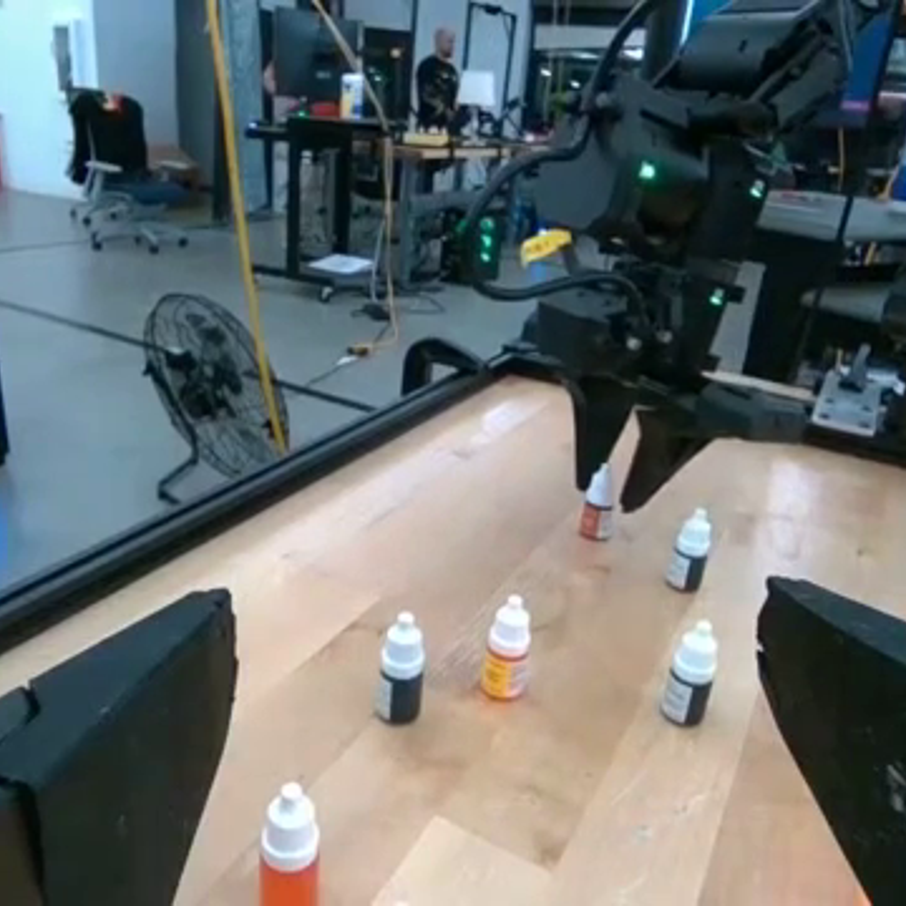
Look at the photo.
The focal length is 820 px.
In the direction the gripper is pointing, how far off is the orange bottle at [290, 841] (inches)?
The orange bottle at [290, 841]: 4.0 inches.
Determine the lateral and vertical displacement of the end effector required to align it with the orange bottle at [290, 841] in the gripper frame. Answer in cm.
To line the gripper up with the orange bottle at [290, 841] in its own frame, it should move 5.0 centimeters to the left and 14.2 centimeters down.
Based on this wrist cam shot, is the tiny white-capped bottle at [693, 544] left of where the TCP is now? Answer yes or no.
no
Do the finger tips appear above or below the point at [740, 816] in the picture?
The finger tips appear above the point at [740, 816] in the picture.
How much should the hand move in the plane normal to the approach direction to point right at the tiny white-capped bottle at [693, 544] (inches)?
You'd move 5.7 inches to the right and 5.7 inches down.
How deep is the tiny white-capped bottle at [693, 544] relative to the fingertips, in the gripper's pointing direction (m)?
Something like 0.320 meters.
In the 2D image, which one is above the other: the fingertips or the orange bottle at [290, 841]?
In the 2D image, the fingertips are above the orange bottle at [290, 841].
